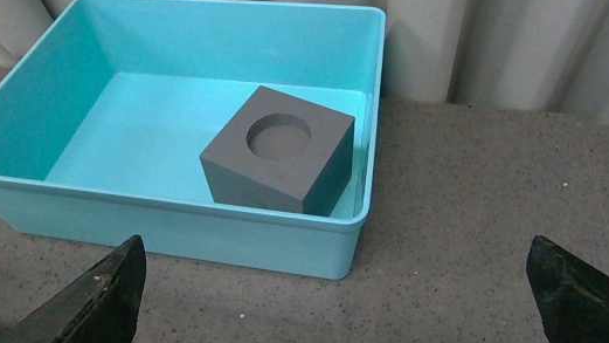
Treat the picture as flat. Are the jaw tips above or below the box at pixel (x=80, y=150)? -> Below
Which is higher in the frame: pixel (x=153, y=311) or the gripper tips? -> The gripper tips
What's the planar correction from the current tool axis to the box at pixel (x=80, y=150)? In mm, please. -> Left 222 mm, down 173 mm
